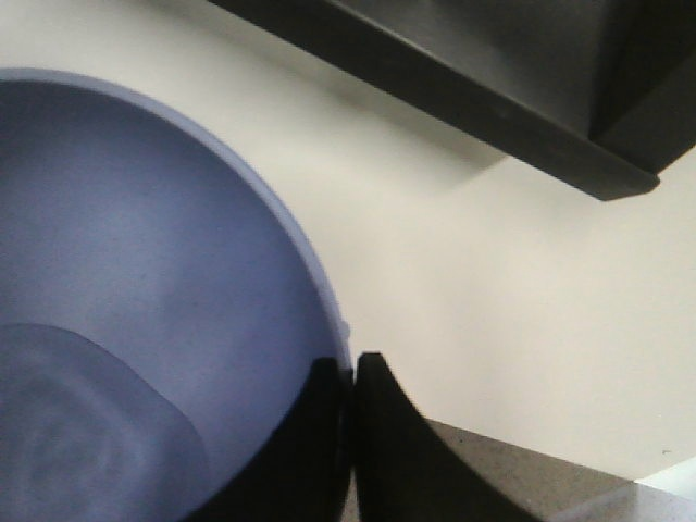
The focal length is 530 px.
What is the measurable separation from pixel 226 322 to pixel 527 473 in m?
0.473

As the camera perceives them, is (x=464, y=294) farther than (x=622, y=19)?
Yes

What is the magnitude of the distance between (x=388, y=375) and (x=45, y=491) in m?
0.143

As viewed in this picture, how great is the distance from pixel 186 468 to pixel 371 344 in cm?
29.0

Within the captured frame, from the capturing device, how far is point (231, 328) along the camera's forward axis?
7.00 inches

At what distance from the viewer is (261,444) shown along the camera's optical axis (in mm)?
158

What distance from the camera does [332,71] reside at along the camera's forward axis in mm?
273

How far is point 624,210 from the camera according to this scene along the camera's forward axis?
1.075ft

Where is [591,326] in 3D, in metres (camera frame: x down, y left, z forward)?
(0.061, -0.188, 0.422)

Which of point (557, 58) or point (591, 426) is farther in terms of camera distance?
point (591, 426)

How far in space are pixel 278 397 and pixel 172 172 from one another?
0.078 meters

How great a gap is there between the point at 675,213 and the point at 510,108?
18.8cm

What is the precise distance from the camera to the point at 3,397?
18.8cm

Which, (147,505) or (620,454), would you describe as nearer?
(147,505)

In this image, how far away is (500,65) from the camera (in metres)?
0.198

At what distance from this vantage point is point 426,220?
34.6 centimetres

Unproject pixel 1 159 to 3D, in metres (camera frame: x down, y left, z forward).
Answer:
(-0.029, 0.114, 0.175)

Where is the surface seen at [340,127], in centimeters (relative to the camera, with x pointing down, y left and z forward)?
(-6.9, 0.6, 30.0)

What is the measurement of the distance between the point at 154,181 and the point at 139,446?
8.9 cm

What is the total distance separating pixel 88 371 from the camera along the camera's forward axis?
0.195 meters

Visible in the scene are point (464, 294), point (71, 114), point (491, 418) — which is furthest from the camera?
point (491, 418)

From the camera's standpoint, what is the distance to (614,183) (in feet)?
0.738

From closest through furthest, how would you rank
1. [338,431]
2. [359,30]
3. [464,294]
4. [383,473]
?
[383,473] < [338,431] < [359,30] < [464,294]
